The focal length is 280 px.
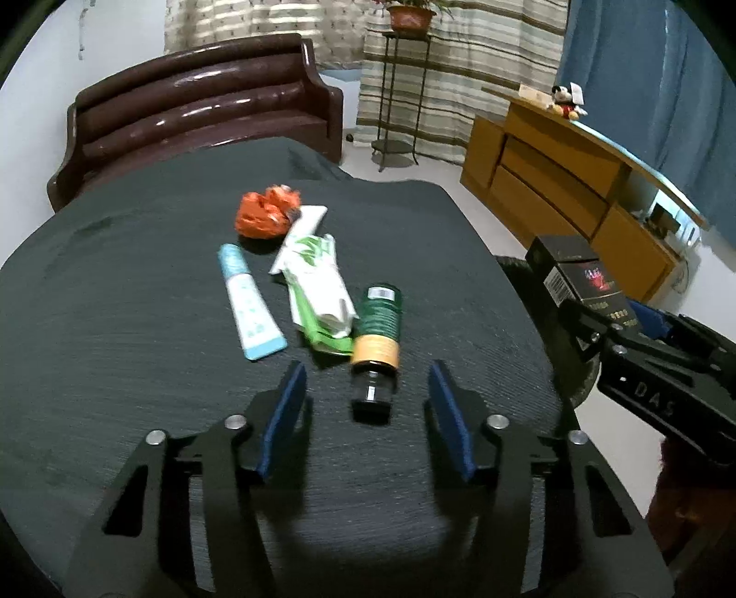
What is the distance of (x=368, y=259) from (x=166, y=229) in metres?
0.199

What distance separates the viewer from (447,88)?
4.956 ft

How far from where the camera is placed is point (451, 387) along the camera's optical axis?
9.4 centimetres

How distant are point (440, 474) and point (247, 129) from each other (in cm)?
177.0

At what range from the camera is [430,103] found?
1.614 m

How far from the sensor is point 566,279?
140 millimetres

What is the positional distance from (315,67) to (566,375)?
7.227 feet

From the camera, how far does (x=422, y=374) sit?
14.5cm

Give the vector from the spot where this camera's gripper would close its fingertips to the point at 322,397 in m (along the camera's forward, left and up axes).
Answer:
(0.003, 0.023, -0.015)

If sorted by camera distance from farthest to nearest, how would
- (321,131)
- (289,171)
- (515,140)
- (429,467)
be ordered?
(321,131), (515,140), (289,171), (429,467)

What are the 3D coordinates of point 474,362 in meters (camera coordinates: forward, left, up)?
(0.151, -0.060, -0.037)

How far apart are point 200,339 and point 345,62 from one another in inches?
90.55

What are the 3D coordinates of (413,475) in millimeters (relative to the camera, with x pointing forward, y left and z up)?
(109, -20, -81)

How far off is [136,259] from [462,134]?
2100 mm

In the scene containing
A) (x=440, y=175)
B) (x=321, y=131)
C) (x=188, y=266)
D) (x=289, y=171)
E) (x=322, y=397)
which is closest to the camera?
(x=322, y=397)

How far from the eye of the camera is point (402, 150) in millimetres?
1716

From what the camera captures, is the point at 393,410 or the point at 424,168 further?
the point at 424,168

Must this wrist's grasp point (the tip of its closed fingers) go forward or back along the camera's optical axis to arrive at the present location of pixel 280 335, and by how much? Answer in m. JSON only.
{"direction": "forward", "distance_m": 0.024}

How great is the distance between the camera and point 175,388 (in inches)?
4.86

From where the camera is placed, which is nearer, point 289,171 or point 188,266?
point 188,266

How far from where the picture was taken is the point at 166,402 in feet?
0.383

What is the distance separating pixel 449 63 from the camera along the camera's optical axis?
1.371m

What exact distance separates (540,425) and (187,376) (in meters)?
0.195

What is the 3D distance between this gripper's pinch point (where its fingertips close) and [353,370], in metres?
0.007

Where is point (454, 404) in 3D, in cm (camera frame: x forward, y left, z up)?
(8.5, -2.8, -3.5)

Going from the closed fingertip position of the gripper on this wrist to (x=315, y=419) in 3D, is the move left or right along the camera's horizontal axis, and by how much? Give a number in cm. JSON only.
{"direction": "left", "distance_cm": 2.5}

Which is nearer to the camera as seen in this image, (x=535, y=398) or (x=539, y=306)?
(x=535, y=398)
